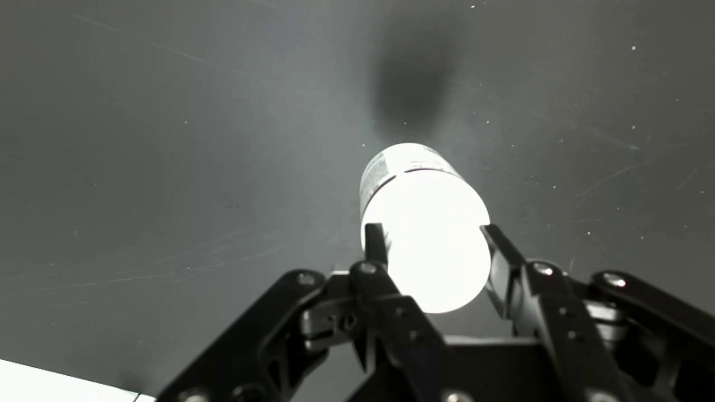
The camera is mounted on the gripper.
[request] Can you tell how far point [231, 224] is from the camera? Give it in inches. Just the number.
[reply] 14.9
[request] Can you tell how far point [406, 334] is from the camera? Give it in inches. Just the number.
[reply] 3.5
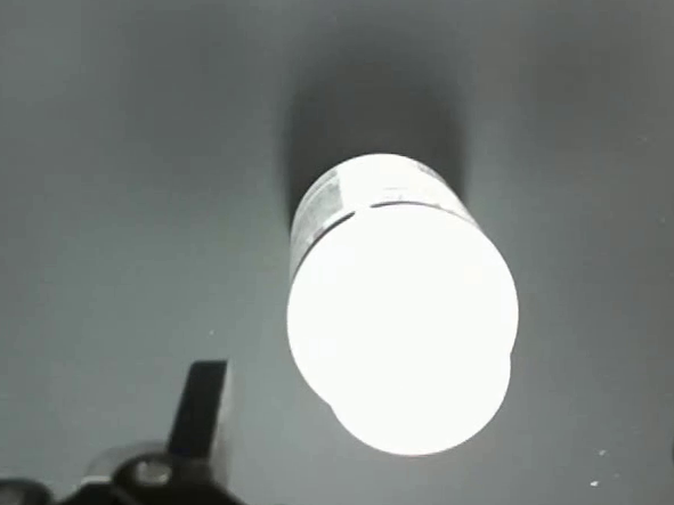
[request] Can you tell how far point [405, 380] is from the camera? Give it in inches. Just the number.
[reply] 7.8
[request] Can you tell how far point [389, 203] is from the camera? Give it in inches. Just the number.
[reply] 8.2
